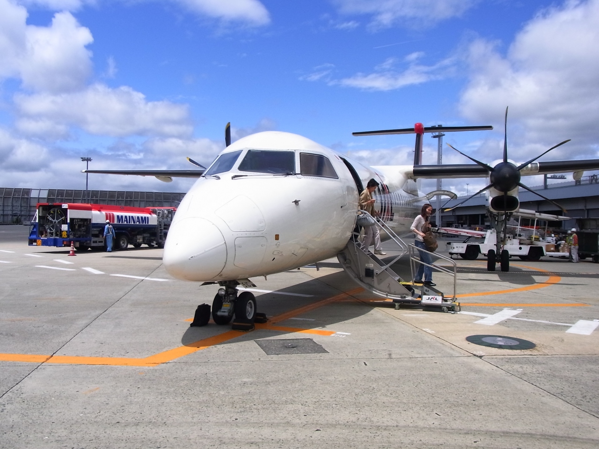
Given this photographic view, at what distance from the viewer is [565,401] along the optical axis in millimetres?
4129

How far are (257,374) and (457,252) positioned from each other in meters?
19.3

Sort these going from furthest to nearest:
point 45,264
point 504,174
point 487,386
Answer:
1. point 45,264
2. point 504,174
3. point 487,386

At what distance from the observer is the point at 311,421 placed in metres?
3.70

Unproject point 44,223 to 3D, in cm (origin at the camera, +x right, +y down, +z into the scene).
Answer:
(-1328, -4, 2398)

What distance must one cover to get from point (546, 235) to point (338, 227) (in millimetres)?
27480

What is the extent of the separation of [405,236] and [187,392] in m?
13.0

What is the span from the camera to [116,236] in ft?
84.8

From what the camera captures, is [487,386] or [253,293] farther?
[253,293]

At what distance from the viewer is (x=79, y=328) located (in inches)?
282

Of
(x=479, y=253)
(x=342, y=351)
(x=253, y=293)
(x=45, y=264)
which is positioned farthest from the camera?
(x=479, y=253)

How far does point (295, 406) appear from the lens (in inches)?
158

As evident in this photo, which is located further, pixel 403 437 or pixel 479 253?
pixel 479 253

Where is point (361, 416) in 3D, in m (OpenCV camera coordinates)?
(0.51, 1.58, 3.81)

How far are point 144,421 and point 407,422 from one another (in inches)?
82.7

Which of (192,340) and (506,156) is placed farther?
(506,156)

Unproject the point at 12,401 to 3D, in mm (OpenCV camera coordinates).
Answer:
(-2551, 1570, 4090)

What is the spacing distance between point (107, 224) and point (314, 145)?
19.3 metres

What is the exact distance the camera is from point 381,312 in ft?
27.8

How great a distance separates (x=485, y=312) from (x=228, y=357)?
5.22 m

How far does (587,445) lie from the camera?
3295 millimetres

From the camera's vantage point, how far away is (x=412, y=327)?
283 inches

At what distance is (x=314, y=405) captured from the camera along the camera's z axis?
4020mm
